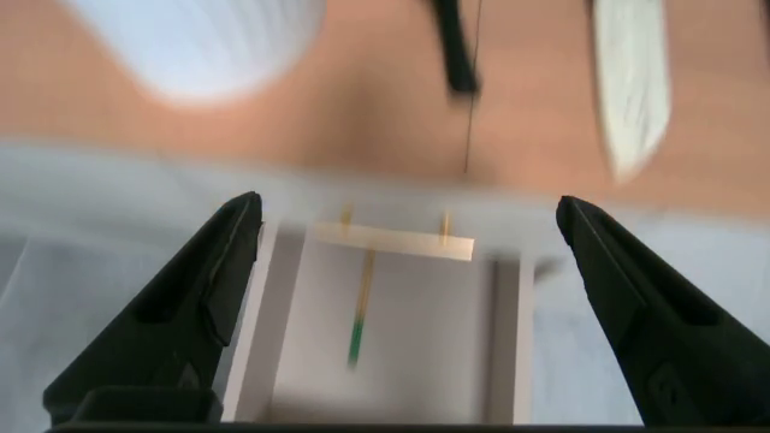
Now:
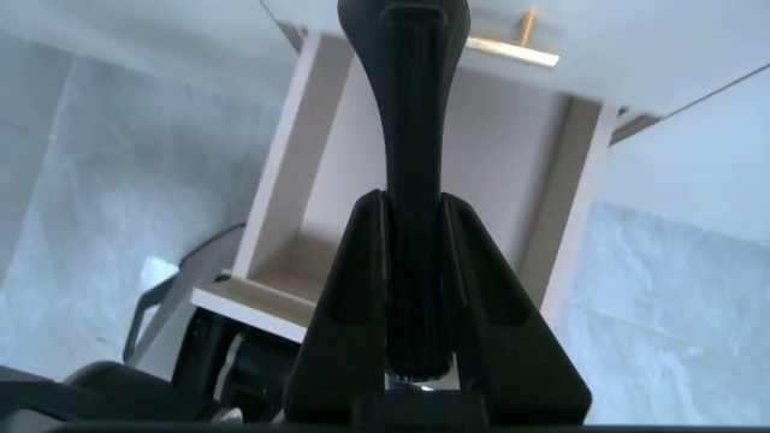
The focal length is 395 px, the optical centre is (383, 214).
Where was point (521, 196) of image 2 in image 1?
[474, 334]
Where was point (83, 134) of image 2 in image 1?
[26, 318]
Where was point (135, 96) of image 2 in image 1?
[87, 272]
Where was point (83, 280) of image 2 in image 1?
out of view
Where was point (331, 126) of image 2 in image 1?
[292, 294]
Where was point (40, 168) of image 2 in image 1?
out of view
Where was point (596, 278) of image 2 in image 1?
[562, 387]
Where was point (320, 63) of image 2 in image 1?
[279, 248]
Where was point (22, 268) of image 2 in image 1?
out of view
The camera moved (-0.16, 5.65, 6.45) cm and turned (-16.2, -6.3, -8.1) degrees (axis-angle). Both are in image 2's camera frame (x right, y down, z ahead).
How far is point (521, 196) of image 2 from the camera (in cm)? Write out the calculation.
In image 1: (474, 334)
Lens distortion: small
Corrected for the turn = (474, 334) rotated by (16.2, 6.3, 8.1) degrees = (506, 235)
Parallax in y = 235 - 196 = 39 px
Pixels from centre = 235 - 214 = 21 px
Depth = (focal length * move down - pixels from centre * move ahead) / parallax = (395 * 5.65 - 21 * 6.45) / 39 = (2231.75 - 135.45) / 39 = 2096.3 / 39 = 53.8 cm
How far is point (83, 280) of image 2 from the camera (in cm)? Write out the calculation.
In image 1: out of view, so can't triangulate
Estimated depth: about 105.2 cm
